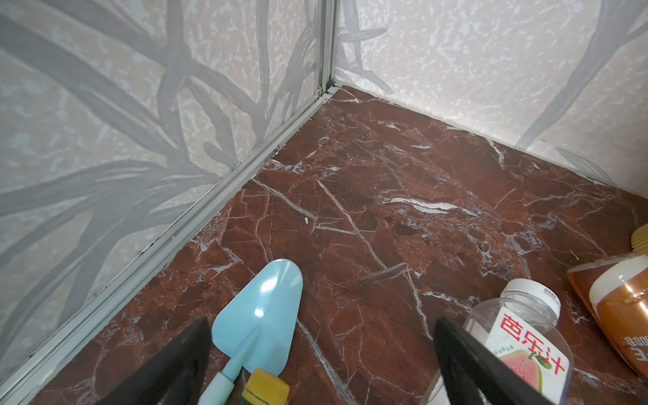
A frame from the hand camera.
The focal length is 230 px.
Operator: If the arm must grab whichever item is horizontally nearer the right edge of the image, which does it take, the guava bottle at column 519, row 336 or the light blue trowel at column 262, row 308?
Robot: the guava bottle
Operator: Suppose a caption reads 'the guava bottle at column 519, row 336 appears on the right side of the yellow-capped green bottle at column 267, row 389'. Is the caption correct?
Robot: yes
